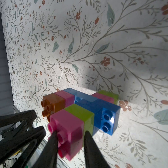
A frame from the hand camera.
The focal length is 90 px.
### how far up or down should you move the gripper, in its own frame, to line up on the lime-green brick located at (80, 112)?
You need 11 mm up.

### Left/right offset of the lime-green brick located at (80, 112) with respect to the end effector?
Around 8 mm to the right.

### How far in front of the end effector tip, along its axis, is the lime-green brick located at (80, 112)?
Something like 18 mm.

